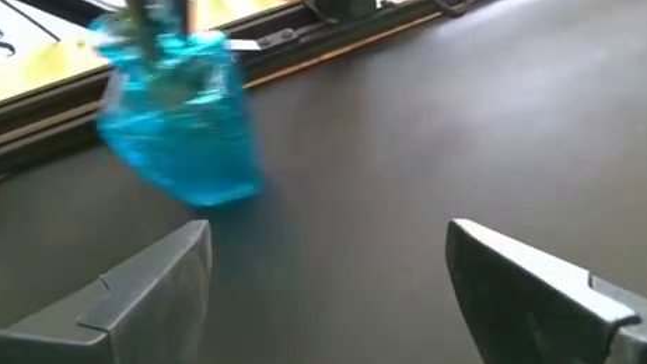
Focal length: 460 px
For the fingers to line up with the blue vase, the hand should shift 7.1 centimetres to the left.
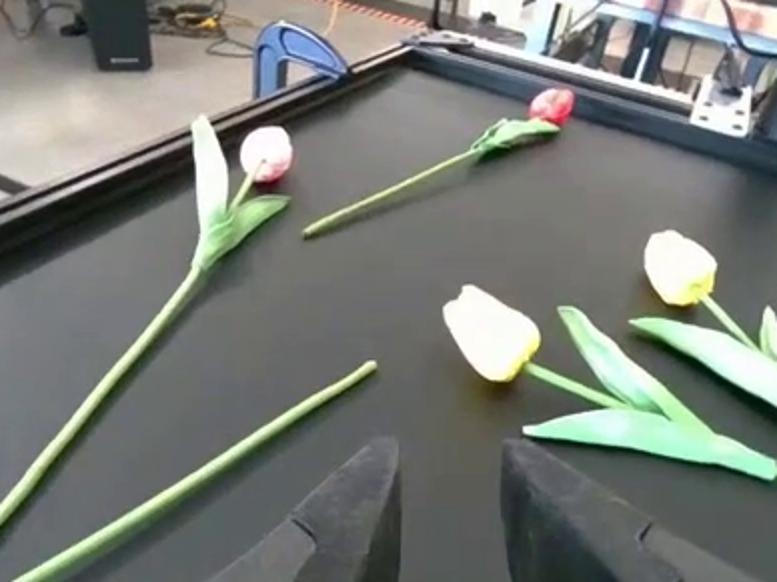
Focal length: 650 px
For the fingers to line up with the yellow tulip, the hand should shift 2.9 centimetres to the right.
